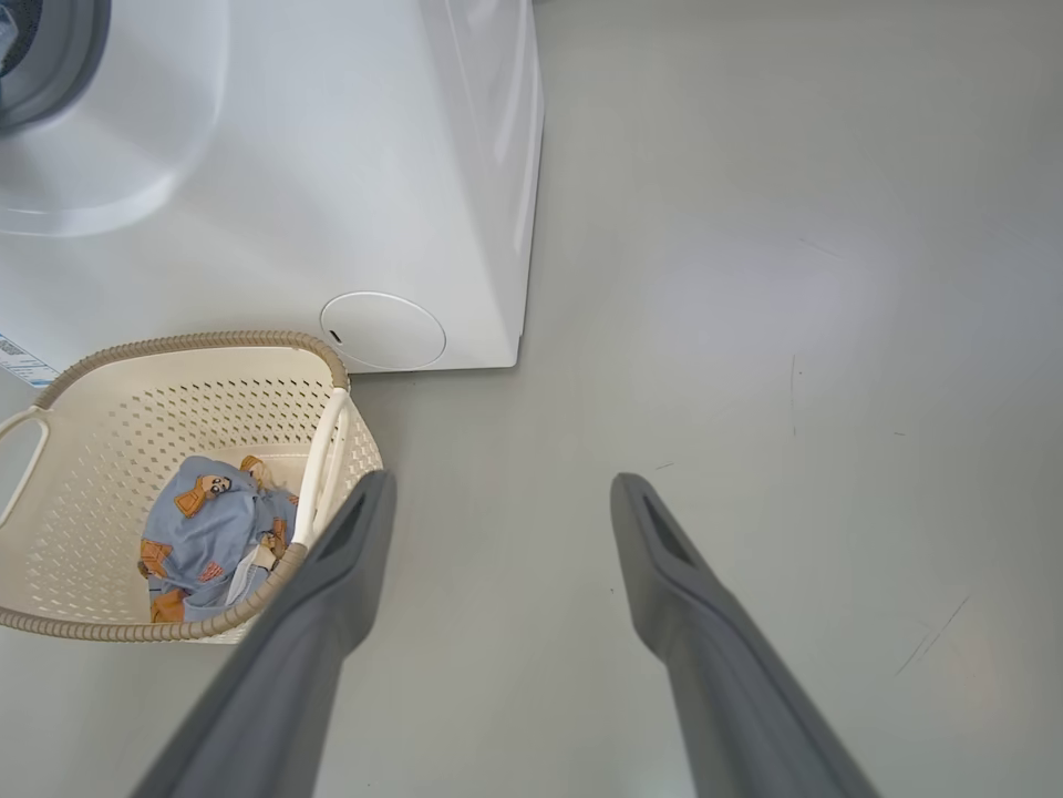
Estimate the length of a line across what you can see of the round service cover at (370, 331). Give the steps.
Real size ≈ 10.4 cm
Edges: (324, 331), (444, 331)
Size in the image = 444 - 324 = 120 px
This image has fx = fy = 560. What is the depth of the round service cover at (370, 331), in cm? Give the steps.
Distance from the camera = focal length * real size / size in the image = 560 * 10.4 / 120 = 48.5 cm
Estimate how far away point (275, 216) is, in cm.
36.0
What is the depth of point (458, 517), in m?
0.45
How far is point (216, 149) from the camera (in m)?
0.32
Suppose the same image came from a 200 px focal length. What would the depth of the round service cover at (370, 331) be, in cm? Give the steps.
Distance from the camera = focal length * real size / size in the image = 200 * 10.4 / 120 = 17.3 cm
